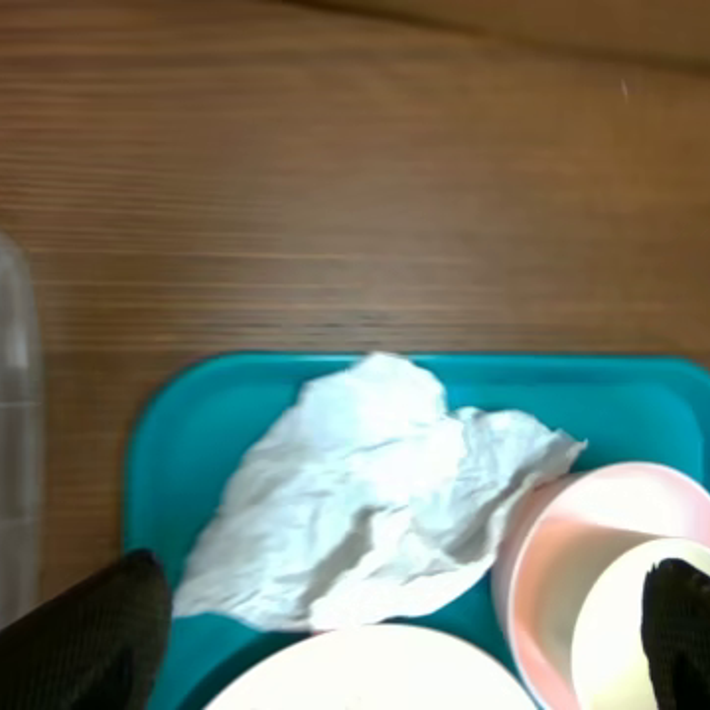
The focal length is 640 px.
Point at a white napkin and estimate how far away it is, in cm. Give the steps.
Pixel: (379, 484)
Opposite edges: (265, 437), (460, 594)
Apparent size = √((460 − 265)² + (594 − 437)²) = 250 px
Actual size ≈ 10.9 cm
Distance = focal length × actual size / apparent size = 640 × 10.9 / 250 = 27.9 cm
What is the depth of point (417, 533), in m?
0.28
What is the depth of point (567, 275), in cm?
33.4
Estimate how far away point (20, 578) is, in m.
0.26
